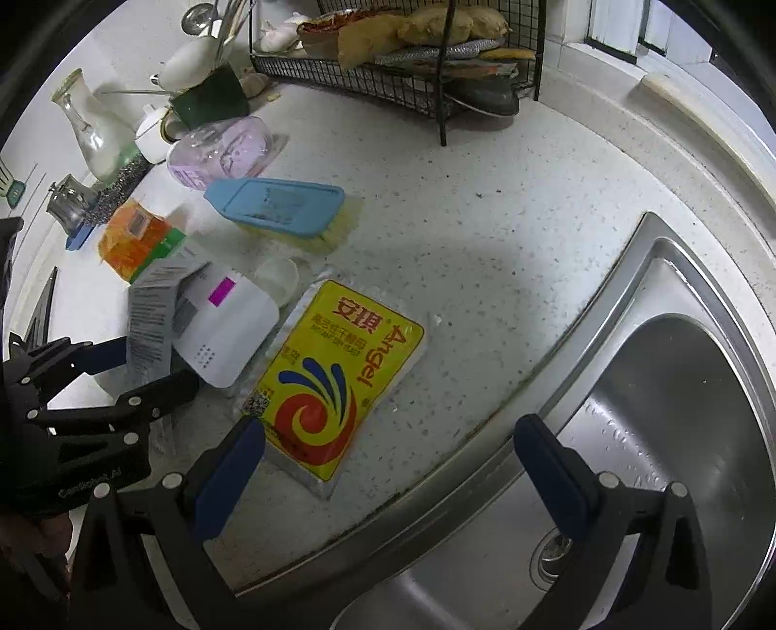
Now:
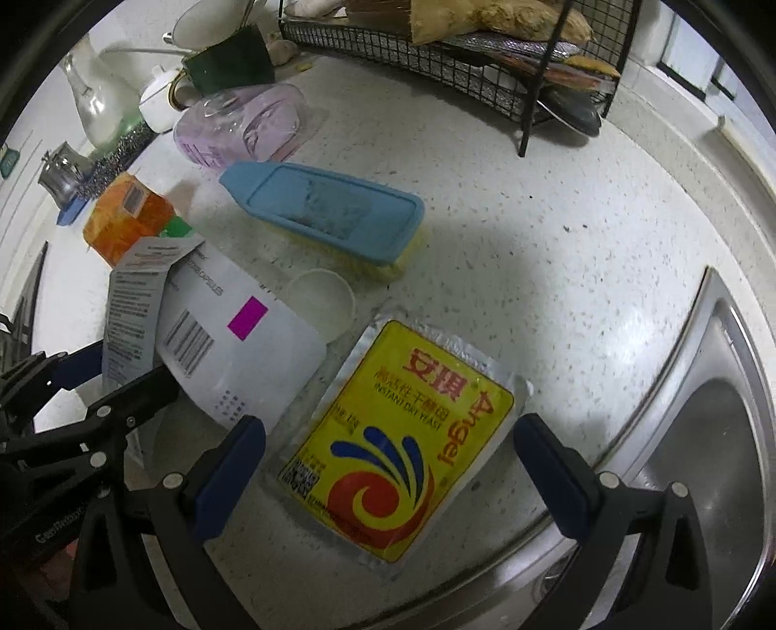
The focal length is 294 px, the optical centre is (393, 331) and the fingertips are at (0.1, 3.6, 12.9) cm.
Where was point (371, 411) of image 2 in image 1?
[308, 346]
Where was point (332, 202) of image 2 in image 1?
[281, 200]
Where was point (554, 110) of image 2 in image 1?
[466, 101]
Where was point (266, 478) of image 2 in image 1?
[233, 410]
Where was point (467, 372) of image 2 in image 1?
[382, 311]
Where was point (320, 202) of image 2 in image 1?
[273, 202]
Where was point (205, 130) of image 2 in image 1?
[193, 158]
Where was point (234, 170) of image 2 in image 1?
[214, 187]
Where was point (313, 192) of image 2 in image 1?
[269, 195]
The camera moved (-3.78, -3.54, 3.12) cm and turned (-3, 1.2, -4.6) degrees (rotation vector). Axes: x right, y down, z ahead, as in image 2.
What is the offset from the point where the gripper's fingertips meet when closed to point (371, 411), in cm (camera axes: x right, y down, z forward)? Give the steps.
Match in image 1: (308, 346)
Lens distortion: small
Without the rotation = (308, 346) rotated by (3, -1.2, 4.6) degrees = (301, 324)
Parallax in y = 324 - 411 = -87 px
Pixels from centre = 324 - 331 = -7 px
Depth = (focal length × move down - pixels from centre × move ahead) / parallax = (294 × (-3.54) - (-7) × 3.12) / (-87) = (-1040.76 - (-21.84)) / (-87) = -1018.92 / (-87) = 11.7 cm
Right of the camera = (x - centre x) × depth / focal length = (371 - 393) × 11.7 / 294 = -0.9 cm
Down from the camera = (y - centre y) × depth / focal length = (411 - 331) × 11.7 / 294 = 3.2 cm
Offset = (right, down, depth) - fingertips = (-0.9, 3.2, 11.7) - (0.1, 3.6, 12.9) = (-1.0, -0.4, -1.2) cm
Between the fingers? yes
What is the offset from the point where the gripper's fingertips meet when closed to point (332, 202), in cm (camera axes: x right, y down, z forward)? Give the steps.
Match in image 1: (281, 200)
Lens distortion: too large to triangulate
Depth by eye ≈ 12.5 cm
Right of the camera ≈ -2.8 cm
Down from the camera ≈ -6.0 cm
Offset = (right, down, depth) - fingertips = (-2.8, -6.0, 12.5) - (0.1, 3.6, 12.9) = (-2.9, -9.6, -0.4) cm
Between the fingers? no
